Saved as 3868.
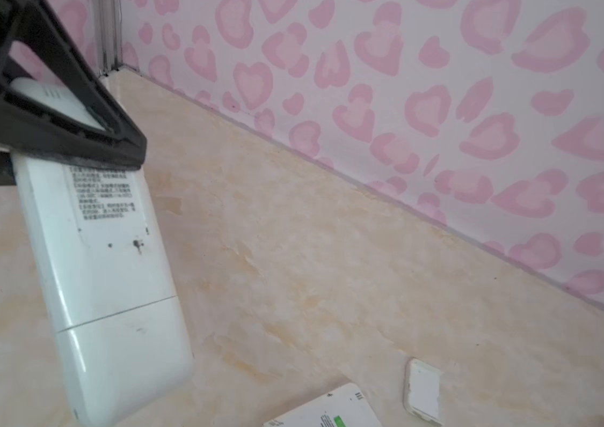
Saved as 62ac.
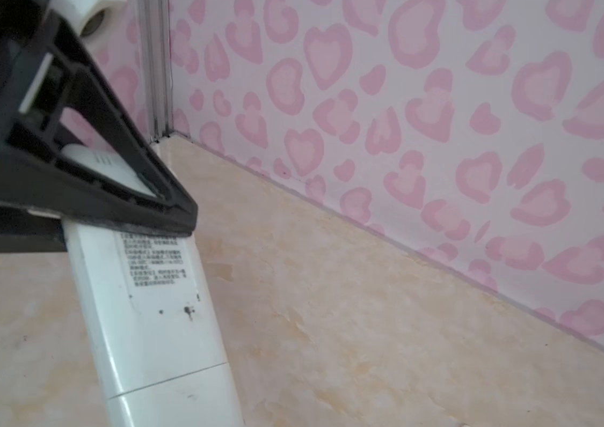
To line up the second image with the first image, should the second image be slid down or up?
up
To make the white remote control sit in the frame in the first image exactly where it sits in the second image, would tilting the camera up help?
yes
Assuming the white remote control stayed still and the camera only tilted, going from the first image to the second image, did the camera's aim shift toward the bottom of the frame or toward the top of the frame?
toward the top of the frame
